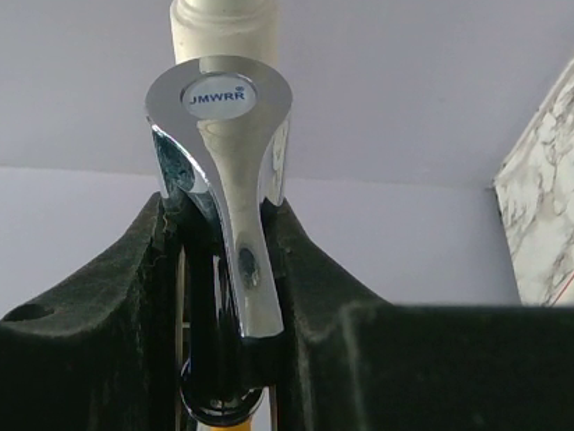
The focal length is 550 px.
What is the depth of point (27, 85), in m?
0.725
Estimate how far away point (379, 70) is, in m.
0.687
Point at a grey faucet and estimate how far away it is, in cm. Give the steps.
Position in the image: (216, 99)
Endpoints: (219, 56), (219, 424)
Span in the image = 424 - 56 = 368 px
Actual span ≈ 7.8 cm
Distance from the camera = focal length * actual span / span in the image = 550 * 7.8 / 368 = 11.7 cm
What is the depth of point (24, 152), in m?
0.860
